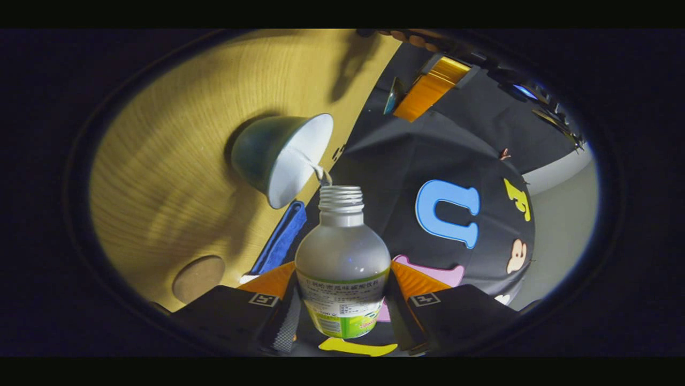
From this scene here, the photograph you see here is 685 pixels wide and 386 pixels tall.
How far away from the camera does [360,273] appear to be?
8.9 centimetres

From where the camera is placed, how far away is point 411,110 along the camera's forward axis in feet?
0.486

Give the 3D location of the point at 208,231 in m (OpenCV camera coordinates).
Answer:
(-0.122, 0.026, 0.103)

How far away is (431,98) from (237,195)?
0.240 m

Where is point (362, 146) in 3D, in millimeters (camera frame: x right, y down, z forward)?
(76, -268, 602)

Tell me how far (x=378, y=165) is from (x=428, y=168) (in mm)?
201

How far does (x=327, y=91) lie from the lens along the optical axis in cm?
17.3

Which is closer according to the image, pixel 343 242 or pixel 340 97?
pixel 343 242

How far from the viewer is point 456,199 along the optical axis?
0.484 m

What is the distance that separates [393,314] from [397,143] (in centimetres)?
63.8

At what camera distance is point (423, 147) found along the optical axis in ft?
1.820

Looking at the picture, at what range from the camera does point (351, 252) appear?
93mm

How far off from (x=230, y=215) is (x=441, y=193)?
594 millimetres

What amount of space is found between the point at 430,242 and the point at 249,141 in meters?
0.555

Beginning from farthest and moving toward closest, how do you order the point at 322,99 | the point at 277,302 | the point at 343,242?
1. the point at 322,99
2. the point at 343,242
3. the point at 277,302

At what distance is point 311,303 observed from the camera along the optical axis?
9.8 centimetres

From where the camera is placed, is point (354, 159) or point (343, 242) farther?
point (354, 159)

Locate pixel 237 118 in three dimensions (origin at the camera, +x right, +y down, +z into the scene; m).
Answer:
(-0.071, -0.066, 0.072)

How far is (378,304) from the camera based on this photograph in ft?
0.339

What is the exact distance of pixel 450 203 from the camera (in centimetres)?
48.8

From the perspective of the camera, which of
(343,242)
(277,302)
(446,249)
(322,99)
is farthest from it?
(446,249)

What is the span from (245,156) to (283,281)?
0.314ft

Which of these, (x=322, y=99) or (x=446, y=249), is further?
(x=446, y=249)
